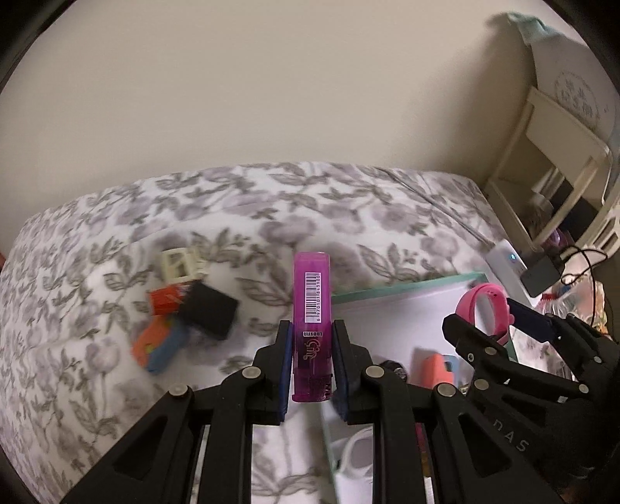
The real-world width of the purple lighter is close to 19mm.
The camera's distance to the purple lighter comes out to 124mm.
